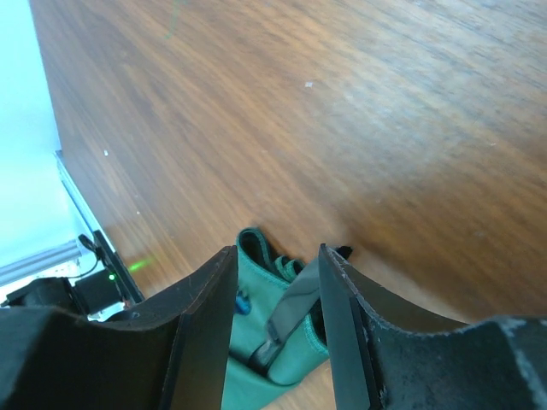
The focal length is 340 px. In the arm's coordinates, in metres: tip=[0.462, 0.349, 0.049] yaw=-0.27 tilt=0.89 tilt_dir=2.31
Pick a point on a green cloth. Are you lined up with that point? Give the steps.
Green cloth: at (267, 273)
Where the gripper would land if lowered straight down: (323, 226)
Error right in the picture ≈ -0.029 m
Error up in the picture ≈ -0.038 m
Picture right, in the arm's axes = (cos(yaw), sin(yaw)) = (cos(-0.27), sin(-0.27)) = (0.964, -0.267)
Picture up, in the arm's axes = (-sin(yaw), cos(yaw)) = (0.267, 0.964)
Move = error right * picture right + error up * picture up = -0.029 * (0.964, -0.267) + (-0.038) * (0.267, 0.964) = (-0.038, -0.029) m
Target = tip + move = (0.462, 0.349) + (-0.038, -0.029) = (0.424, 0.320) m
Distance to move = sqrt((-0.038)^2 + (-0.029)^2) = 0.048 m
Lined up (within 0.02 m)? 0.048 >= 0.02, so no
